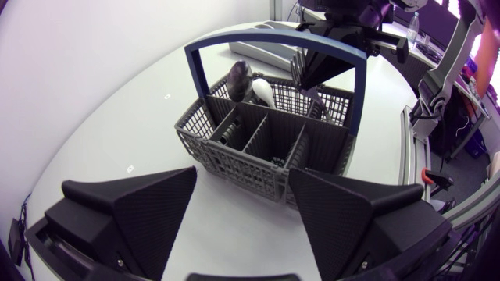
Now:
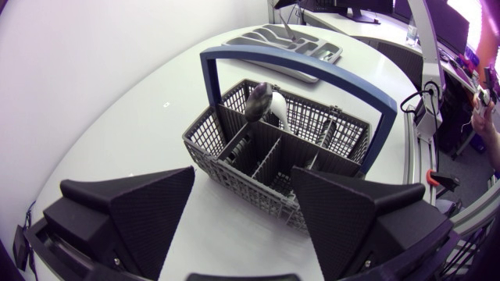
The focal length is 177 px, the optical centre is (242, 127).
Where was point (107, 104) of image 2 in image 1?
[104, 96]
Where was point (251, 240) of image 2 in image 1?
[250, 234]
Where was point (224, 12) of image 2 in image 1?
[224, 8]
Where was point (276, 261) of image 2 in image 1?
[274, 255]
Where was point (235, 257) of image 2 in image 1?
[233, 251]
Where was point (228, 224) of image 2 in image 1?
[226, 218]
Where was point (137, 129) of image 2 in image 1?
[134, 122]
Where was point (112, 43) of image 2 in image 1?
[111, 35]
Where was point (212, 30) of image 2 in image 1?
[211, 25]
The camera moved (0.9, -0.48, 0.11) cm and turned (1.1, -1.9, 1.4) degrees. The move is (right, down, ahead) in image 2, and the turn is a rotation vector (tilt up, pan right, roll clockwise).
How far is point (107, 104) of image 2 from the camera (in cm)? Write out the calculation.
Same point in image 1: (104, 96)
Lens distortion: too large to triangulate
Depth by eye: about 53.8 cm
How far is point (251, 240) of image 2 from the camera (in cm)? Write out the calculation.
Same point in image 1: (250, 234)
Lens distortion: too large to triangulate
Depth by eye: about 23.0 cm
